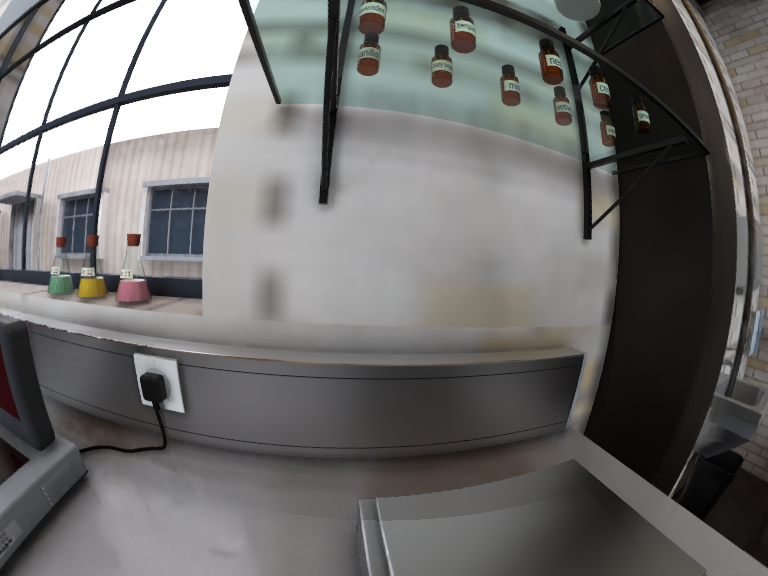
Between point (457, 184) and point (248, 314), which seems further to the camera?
point (457, 184)

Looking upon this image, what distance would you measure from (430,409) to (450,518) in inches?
7.86

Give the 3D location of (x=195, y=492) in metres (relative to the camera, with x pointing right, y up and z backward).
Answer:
(-0.239, -0.259, -0.258)

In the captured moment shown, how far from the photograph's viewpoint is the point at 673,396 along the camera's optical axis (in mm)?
323

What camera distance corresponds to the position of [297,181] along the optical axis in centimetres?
39.2

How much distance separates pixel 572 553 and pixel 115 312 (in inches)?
26.83

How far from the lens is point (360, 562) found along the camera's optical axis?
0.19 meters

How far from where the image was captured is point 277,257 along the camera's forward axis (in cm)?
40.0

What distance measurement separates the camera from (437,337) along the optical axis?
1.472ft

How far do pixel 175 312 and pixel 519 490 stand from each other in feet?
1.72

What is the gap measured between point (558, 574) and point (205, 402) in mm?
457

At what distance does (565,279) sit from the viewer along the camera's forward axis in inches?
18.82

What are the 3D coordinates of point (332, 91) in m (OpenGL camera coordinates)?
(-0.066, 0.251, -0.317)

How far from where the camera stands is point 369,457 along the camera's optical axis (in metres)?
0.40

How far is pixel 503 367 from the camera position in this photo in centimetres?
41.4

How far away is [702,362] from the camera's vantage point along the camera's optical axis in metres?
0.29

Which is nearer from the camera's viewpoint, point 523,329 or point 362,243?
point 362,243

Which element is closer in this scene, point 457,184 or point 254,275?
point 254,275

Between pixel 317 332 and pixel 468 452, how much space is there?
31.0 cm

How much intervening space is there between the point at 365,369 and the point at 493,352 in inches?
8.59

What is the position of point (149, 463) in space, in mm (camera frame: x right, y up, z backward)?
(-335, -251, -275)
